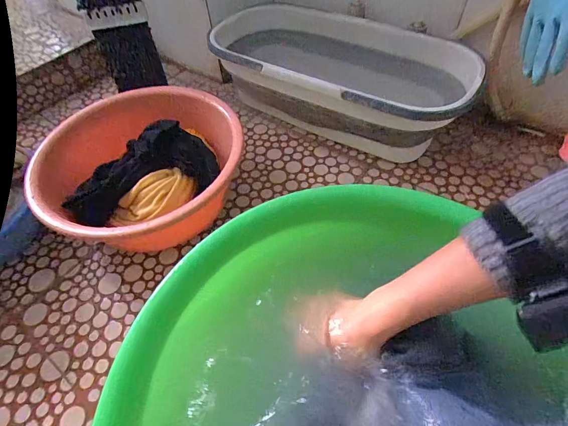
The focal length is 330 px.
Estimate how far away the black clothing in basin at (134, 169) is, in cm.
61.2
